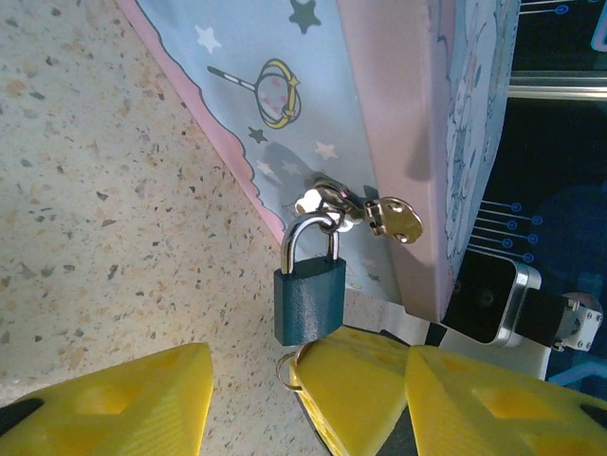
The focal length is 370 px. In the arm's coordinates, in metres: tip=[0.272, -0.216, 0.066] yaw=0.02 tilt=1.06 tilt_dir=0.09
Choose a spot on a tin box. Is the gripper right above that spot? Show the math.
Tin box: pixel (379, 104)
Spot straight below the gripper: (157, 299)
Gap right in the image ≈ 0.014 m
Gap up in the image ≈ 0.062 m
Image right, in the arm's axes = (cos(yaw), sin(yaw)) = (cos(0.02), sin(0.02)) = (1.000, 0.020)
Image up, in the arm's axes = (-sin(yaw), cos(yaw)) = (-0.020, 1.000)
Move = gap right × image right + gap up × image up = 0.014 × (1.000, 0.020) + 0.062 × (-0.020, 1.000) = (0.013, 0.062) m
Target = tip + move = (0.272, -0.216) + (0.013, 0.062) = (0.285, -0.154) m
Length of the move = √(0.013² + 0.062²) = 0.063 m
Lined up (within 0.02 m)? 0.063 ≥ 0.02, so no
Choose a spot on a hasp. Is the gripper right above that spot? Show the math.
Hasp: pixel (327, 201)
Spot straight below the gripper: (157, 299)
Gap right in the image ≈ 0.033 m
Gap up in the image ≈ 0.031 m
Image right, in the arm's axes = (cos(yaw), sin(yaw)) = (cos(0.02), sin(0.02)) = (1.000, 0.020)
Image up, in the arm's axes = (-sin(yaw), cos(yaw)) = (-0.020, 1.000)
Move = gap right × image right + gap up × image up = 0.033 × (1.000, 0.020) + 0.031 × (-0.020, 1.000) = (0.032, 0.032) m
Target = tip + move = (0.272, -0.216) + (0.032, 0.032) = (0.304, -0.184) m
Length of the move = √(0.032² + 0.032²) = 0.045 m
Lined up (within 0.02 m)? 0.045 ≥ 0.02, so no
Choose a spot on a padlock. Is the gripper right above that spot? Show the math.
Padlock: pixel (309, 302)
Spot straight below the gripper: (157, 299)
Gap right in the image ≈ 0.021 m
Gap up in the image ≈ 0.003 m
Image right, in the arm's axes = (cos(yaw), sin(yaw)) = (cos(0.02), sin(0.02)) = (1.000, 0.020)
Image up, in the arm's axes = (-sin(yaw), cos(yaw)) = (-0.020, 1.000)
Move = gap right × image right + gap up × image up = 0.021 × (1.000, 0.020) + 0.003 × (-0.020, 1.000) = (0.021, 0.003) m
Target = tip + move = (0.272, -0.216) + (0.021, 0.003) = (0.293, -0.213) m
Length of the move = √(0.021² + 0.003²) = 0.021 m
Lined up (within 0.02 m)? 0.021 ≥ 0.02, so no
